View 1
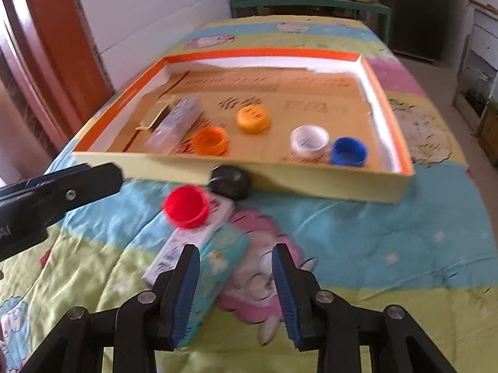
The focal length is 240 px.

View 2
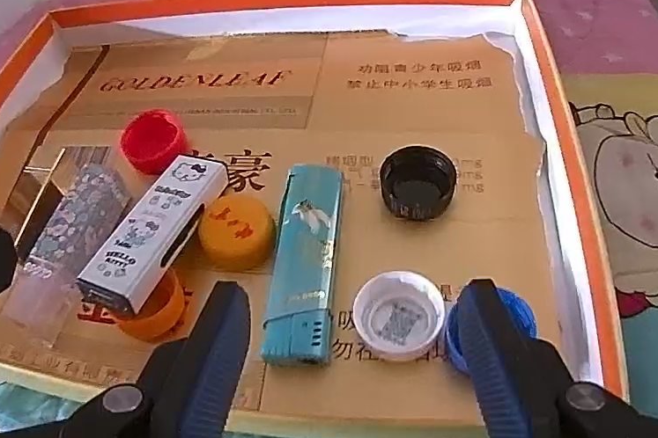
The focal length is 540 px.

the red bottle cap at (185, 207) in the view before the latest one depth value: 16.0 cm.
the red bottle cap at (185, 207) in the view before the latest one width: 3.3 cm.
